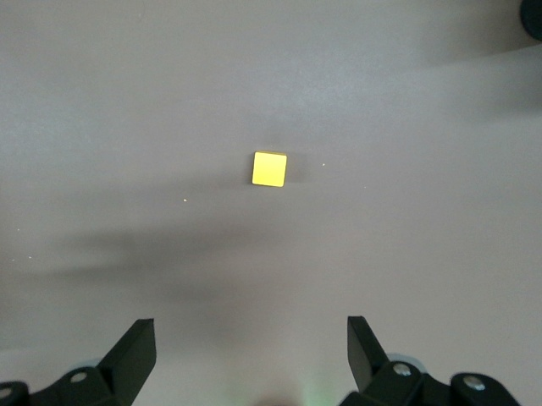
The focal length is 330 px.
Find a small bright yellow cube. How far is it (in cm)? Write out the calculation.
Pixel: (269, 164)
Edges: (267, 185), (271, 152)
Span in pixels = sqrt((271 - 267)**2 + (185 - 152)**2) = 33 px
True span ~ 5.1 cm
Distance = focal length * true span / span in pixels = 330 * 5.1 / 33 = 51.0 cm
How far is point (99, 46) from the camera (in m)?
0.514
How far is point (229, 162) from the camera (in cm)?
55.7
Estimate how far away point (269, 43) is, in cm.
51.0
